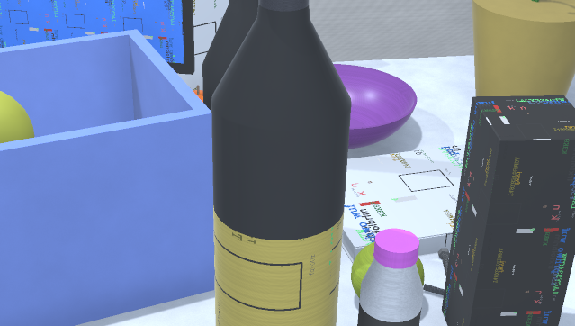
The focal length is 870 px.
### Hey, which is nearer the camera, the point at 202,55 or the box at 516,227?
the box at 516,227

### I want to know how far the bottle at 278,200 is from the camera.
53.6 cm

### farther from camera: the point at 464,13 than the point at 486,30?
yes

